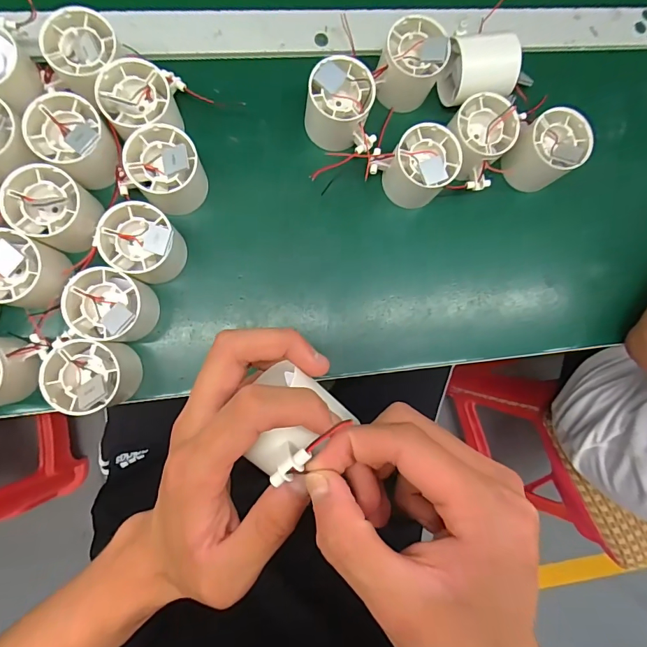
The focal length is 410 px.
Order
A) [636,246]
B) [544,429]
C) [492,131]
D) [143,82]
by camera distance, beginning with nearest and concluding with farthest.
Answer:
1. [143,82]
2. [492,131]
3. [636,246]
4. [544,429]

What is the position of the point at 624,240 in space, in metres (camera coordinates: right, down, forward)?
(0.298, -0.083, 0.405)

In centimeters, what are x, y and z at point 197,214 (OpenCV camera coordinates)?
(-11.1, -9.6, 35.9)

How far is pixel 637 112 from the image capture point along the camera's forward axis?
416 mm

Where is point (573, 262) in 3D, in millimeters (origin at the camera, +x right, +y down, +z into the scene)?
(245, -60, 400)

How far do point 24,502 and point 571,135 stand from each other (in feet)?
3.38

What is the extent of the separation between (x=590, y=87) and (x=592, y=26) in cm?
6.2

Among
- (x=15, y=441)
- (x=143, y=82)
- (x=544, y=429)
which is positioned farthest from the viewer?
(x=15, y=441)

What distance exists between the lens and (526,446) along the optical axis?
1098 millimetres

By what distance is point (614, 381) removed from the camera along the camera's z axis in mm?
537

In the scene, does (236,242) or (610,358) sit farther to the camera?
(610,358)

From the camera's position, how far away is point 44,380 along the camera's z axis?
0.29 m

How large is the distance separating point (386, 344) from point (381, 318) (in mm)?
24

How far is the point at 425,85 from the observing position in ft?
1.24

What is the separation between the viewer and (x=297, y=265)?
369mm

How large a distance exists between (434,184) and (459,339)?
0.464ft

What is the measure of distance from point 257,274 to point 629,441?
1.644 feet

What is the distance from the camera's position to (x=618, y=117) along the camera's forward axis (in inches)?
16.31

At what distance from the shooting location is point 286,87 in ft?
1.23

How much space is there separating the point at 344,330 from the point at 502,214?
0.635 feet

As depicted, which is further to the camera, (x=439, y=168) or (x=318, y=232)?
(x=318, y=232)

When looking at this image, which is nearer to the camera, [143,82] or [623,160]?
[143,82]

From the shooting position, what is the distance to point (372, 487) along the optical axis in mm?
191
